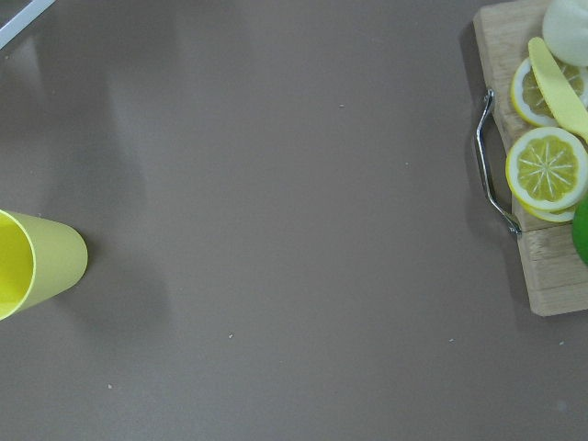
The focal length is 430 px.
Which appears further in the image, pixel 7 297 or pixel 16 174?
pixel 16 174

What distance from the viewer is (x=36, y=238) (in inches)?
11.10

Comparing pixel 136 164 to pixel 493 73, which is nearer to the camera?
pixel 493 73

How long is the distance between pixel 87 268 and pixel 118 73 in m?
0.166

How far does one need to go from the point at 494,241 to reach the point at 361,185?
11.3 centimetres

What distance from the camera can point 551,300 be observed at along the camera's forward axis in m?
0.316

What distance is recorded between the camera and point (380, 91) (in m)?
0.345

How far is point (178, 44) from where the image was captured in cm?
35.6

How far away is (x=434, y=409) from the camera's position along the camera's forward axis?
337 millimetres

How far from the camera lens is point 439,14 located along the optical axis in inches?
13.50

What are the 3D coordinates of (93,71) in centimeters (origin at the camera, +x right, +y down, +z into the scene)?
(-17.0, -12.8, 36.0)

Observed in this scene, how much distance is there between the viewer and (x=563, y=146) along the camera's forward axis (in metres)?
0.302

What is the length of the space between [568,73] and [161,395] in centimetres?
40.2

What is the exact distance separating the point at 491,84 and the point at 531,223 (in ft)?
0.362

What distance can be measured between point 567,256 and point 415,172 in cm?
12.7

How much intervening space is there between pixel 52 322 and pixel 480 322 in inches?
13.76

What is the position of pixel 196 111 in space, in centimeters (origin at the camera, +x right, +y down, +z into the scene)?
(-8.1, -9.2, 35.3)

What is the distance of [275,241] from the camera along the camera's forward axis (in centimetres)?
34.7

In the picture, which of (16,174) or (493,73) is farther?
(16,174)

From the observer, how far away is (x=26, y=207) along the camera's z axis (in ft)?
1.183

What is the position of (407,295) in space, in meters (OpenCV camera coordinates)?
(0.090, 0.058, 0.340)
